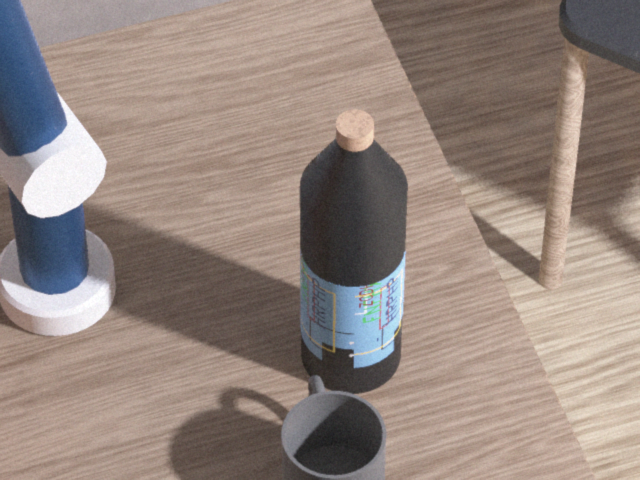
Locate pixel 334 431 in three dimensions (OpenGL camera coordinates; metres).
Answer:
(0.012, -0.162, -2.323)

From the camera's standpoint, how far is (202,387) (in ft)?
7.816

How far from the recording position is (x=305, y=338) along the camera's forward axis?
7.728 ft

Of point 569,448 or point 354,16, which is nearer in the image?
point 569,448

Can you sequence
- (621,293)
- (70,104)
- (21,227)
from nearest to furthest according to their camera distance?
(21,227), (70,104), (621,293)

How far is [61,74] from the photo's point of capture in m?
2.604

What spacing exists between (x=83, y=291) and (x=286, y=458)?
0.272 meters

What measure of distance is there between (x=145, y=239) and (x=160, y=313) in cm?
8.5

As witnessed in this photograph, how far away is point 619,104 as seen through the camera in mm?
3409

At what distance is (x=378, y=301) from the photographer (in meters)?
2.280

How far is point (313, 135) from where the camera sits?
2.558 metres

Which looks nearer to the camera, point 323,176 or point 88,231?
point 323,176

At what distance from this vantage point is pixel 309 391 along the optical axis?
7.637 feet

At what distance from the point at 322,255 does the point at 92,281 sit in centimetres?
26.8

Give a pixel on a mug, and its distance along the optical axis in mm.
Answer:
(333, 437), 2330 mm

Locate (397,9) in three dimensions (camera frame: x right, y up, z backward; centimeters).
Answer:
(9.9, 29.5, -350.7)

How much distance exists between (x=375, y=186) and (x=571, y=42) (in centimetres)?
75.3

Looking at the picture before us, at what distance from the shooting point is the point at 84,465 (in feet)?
7.653
